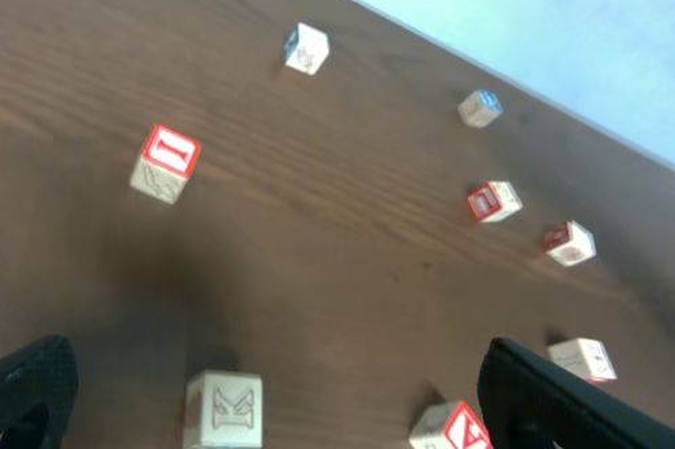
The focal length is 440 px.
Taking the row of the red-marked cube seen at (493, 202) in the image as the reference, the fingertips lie below it.
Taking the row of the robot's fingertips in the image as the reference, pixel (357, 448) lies below it.
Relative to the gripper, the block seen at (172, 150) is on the left.
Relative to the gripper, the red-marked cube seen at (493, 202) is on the right.
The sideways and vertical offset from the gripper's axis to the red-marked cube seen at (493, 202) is 209 mm right and 110 mm down.
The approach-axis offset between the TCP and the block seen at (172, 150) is 181 mm.
